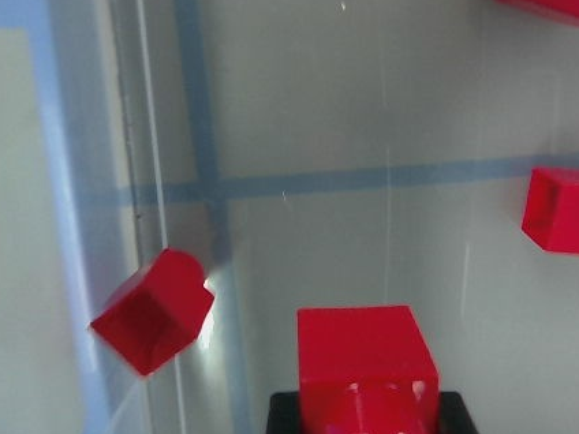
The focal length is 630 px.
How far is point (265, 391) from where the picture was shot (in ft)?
1.060

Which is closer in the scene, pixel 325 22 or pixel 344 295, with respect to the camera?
pixel 325 22

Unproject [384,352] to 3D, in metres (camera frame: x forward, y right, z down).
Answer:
(0.149, 0.022, 0.032)

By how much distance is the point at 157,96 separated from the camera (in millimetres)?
278

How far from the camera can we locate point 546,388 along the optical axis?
0.320 m

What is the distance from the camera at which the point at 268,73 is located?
27.4 cm

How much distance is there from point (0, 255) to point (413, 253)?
177 mm

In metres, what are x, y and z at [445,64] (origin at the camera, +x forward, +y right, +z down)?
(0.272, 0.068, -0.066)

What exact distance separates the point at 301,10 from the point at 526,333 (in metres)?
0.189

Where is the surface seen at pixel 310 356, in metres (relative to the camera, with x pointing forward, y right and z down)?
(0.148, 0.005, 0.033)

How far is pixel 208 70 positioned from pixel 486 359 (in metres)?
0.195

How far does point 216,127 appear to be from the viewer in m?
0.282

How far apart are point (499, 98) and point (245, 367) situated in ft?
0.581

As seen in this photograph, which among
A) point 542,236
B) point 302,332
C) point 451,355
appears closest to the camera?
point 302,332

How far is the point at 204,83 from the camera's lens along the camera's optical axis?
0.276 meters

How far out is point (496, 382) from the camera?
32.0 centimetres

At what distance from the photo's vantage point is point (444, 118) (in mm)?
279

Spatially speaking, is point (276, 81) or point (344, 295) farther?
point (344, 295)

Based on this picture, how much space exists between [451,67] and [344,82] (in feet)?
0.154

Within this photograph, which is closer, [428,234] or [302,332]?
[302,332]

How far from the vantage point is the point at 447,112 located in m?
0.278

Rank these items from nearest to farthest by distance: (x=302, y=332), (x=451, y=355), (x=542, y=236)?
1. (x=302, y=332)
2. (x=542, y=236)
3. (x=451, y=355)
